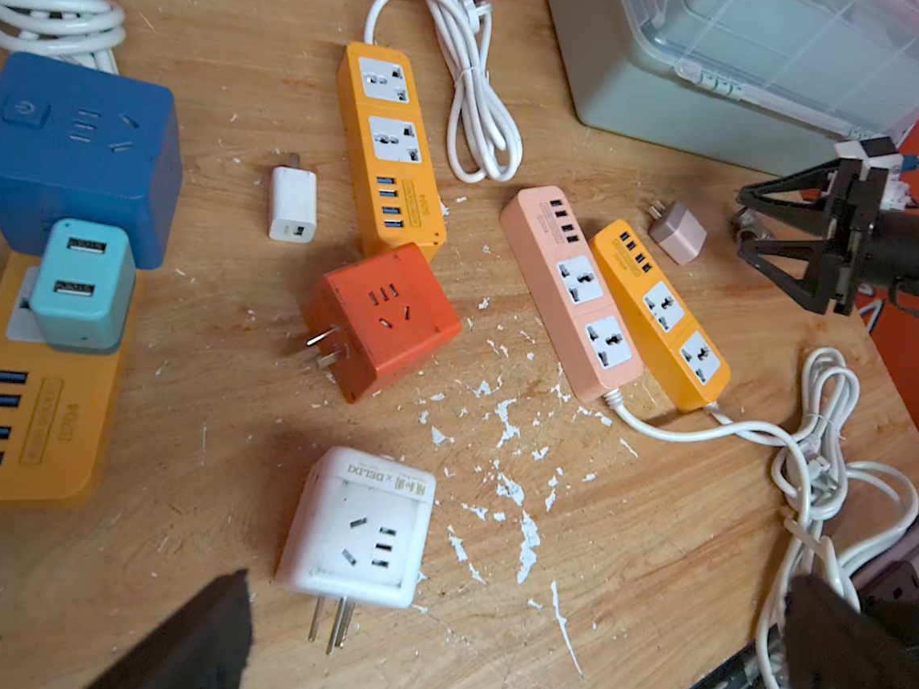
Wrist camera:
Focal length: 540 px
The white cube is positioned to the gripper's left.
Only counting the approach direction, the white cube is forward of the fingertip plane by 11 cm.
